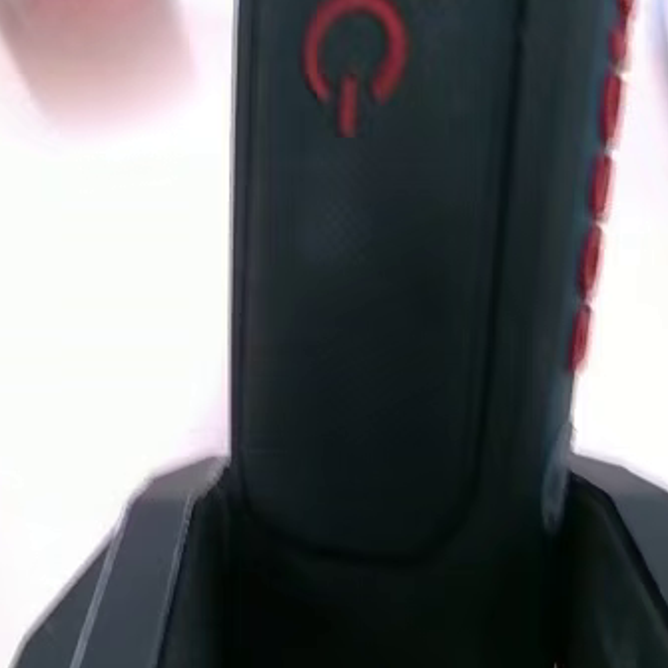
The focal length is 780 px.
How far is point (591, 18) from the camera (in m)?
0.062
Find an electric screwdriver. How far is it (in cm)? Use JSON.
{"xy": [429, 94], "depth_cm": 6.4}
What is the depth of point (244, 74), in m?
0.071
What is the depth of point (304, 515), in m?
0.075
